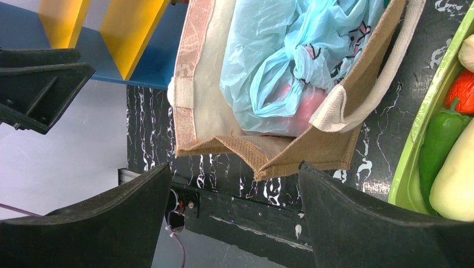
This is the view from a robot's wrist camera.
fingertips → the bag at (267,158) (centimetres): 9
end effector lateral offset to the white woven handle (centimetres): 7 to the right
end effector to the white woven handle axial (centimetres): 5
